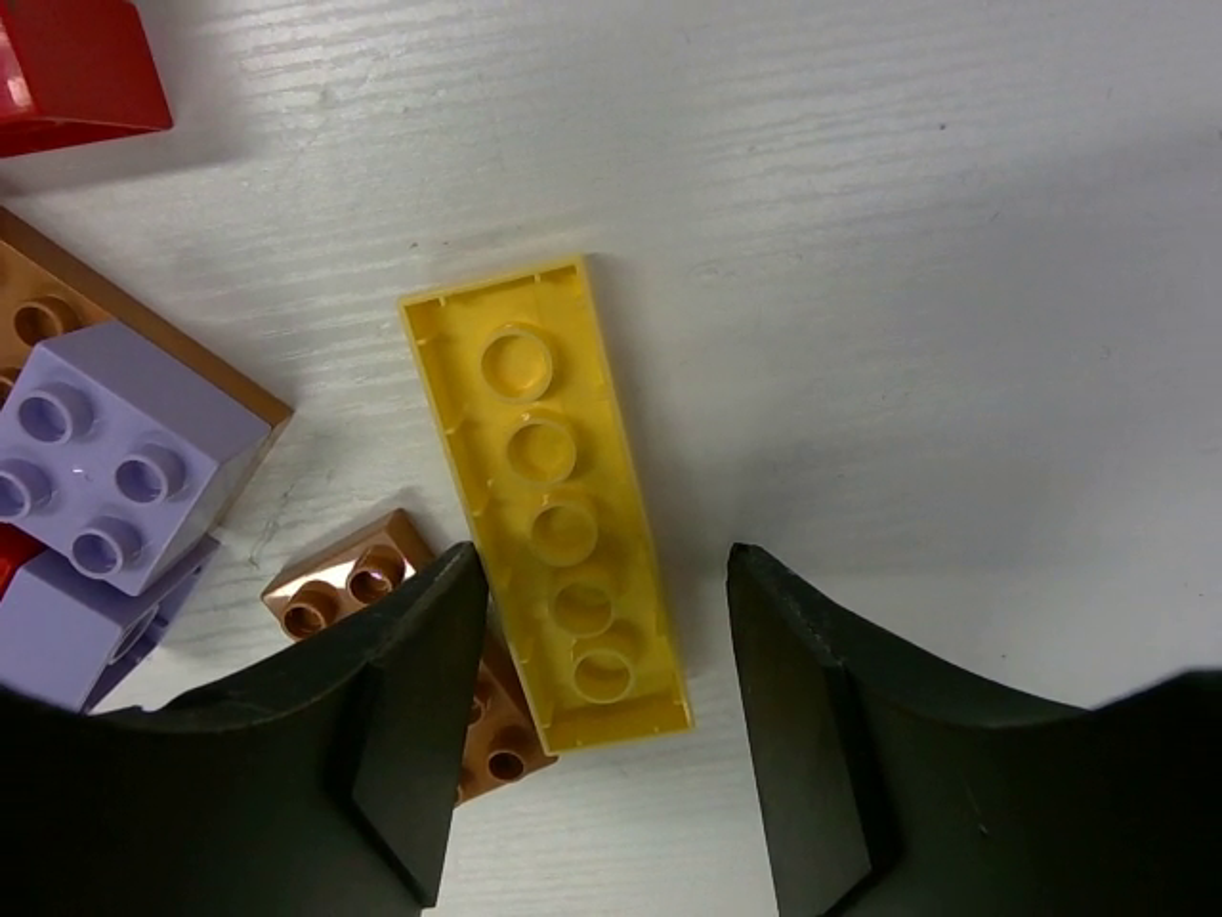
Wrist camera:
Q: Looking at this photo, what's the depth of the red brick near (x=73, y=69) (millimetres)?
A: I'd say 103 millimetres.
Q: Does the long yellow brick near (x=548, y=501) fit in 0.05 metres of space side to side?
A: yes
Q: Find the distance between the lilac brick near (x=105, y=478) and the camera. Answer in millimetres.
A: About 115 millimetres from the camera.
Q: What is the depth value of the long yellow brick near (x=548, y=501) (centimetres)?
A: The long yellow brick near (x=548, y=501) sits about 13.2 centimetres away.
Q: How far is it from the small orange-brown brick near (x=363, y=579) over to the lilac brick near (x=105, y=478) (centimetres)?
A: Roughly 4.7 centimetres in a straight line.
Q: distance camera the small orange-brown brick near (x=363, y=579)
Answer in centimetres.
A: About 14.3 centimetres.
